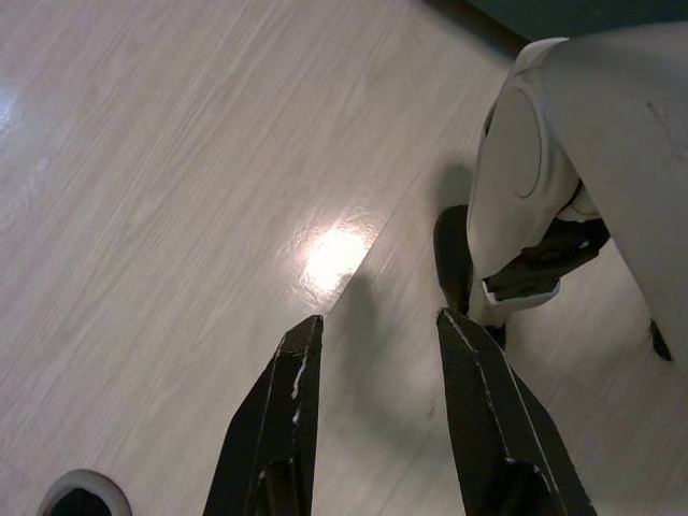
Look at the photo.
1. depth from camera for point (33, 261)
0.556 m
2. What's the distance from my viewpoint to point (366, 357)?
0.533 m
3. What's the range from the camera to point (229, 230)?
0.556 m
